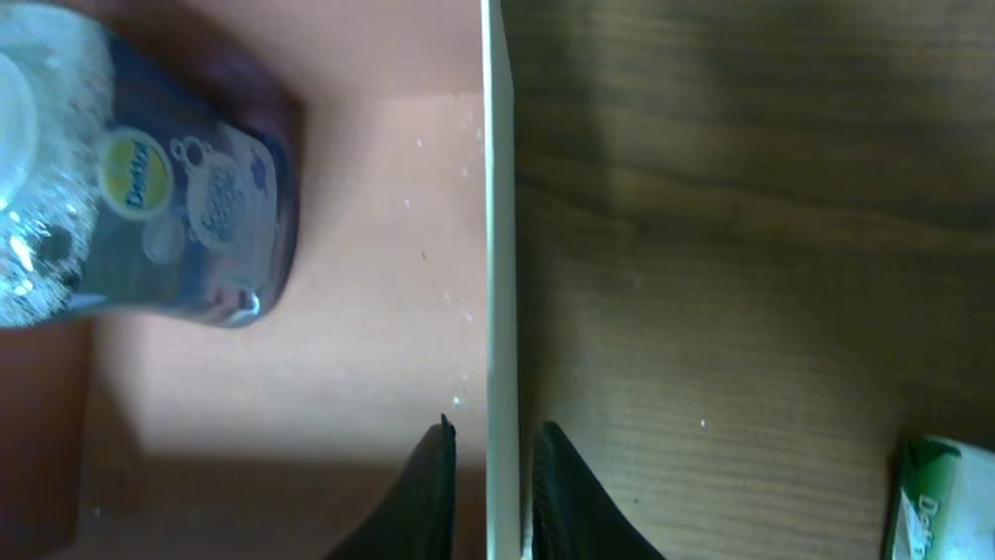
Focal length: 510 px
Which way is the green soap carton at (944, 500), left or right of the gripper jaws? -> right
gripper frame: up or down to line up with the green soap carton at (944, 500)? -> down
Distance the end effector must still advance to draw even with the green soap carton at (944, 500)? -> 4 centimeters
